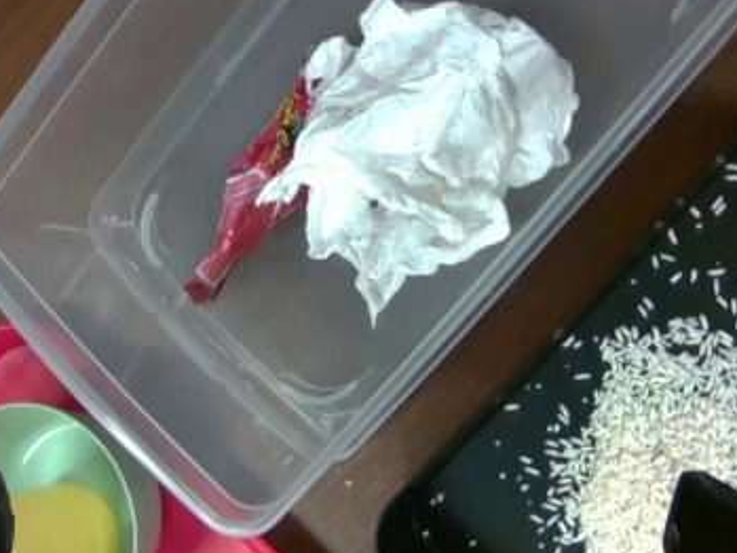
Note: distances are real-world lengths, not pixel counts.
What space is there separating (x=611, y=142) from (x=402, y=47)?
11.7 cm

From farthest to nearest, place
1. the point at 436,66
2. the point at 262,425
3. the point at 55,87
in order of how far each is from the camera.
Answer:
1. the point at 262,425
2. the point at 436,66
3. the point at 55,87

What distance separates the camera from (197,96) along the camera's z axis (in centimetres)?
34.9

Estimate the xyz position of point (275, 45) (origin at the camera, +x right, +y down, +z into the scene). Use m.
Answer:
(-0.047, -0.118, 0.344)

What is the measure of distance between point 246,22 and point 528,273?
0.189m

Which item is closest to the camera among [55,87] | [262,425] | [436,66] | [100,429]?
[55,87]

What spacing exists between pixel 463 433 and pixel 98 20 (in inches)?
9.26

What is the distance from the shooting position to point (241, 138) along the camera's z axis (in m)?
0.346

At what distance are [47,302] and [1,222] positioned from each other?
1.74 inches

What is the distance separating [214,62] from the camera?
0.347 meters

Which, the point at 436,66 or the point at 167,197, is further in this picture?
the point at 167,197

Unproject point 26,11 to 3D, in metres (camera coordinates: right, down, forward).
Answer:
(-0.199, -0.154, 0.383)

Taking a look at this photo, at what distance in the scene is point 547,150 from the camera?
28.9 centimetres

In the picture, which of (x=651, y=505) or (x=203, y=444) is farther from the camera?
(x=203, y=444)

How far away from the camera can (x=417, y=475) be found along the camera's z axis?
32.5 centimetres

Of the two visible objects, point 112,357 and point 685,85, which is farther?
point 112,357

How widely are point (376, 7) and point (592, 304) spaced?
16.5 cm

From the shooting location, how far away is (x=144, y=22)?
0.282 meters

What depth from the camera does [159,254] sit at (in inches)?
13.94

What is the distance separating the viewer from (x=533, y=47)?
0.285 metres

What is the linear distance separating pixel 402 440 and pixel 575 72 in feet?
0.618

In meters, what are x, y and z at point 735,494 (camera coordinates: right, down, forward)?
(0.044, 0.026, 0.086)

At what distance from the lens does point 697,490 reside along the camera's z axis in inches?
3.57
